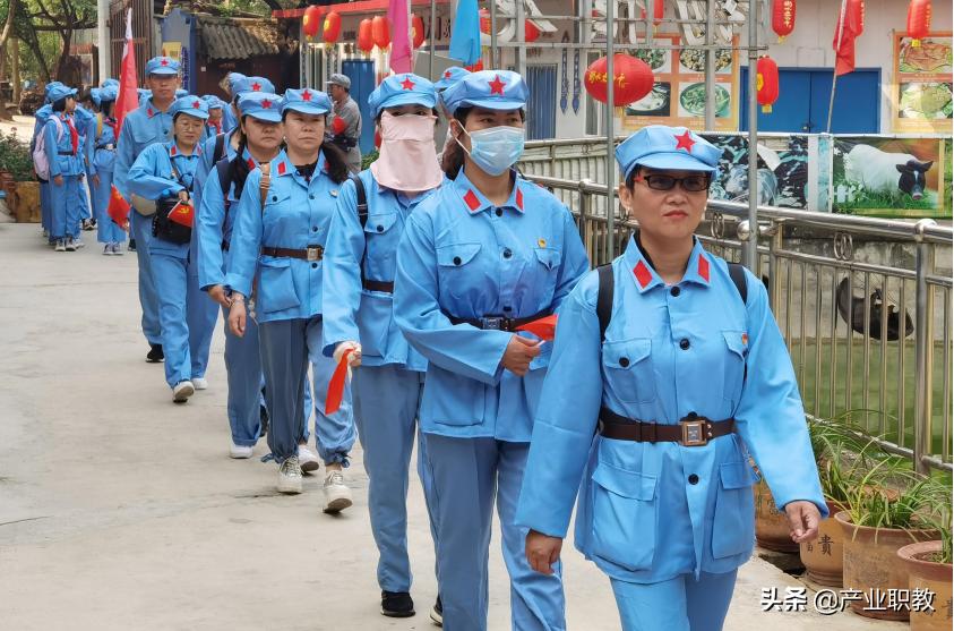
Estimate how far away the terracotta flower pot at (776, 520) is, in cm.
702.3
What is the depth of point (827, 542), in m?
6.398
